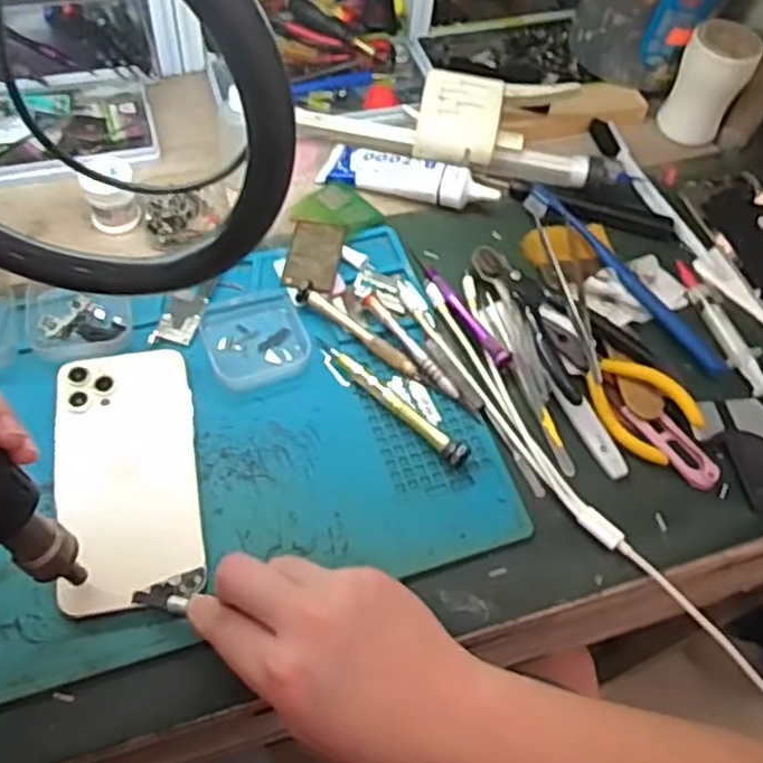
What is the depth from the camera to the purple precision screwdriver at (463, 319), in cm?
52.5
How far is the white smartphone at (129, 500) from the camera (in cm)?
43.8
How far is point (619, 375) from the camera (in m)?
0.489
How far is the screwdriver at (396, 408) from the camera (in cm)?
48.0
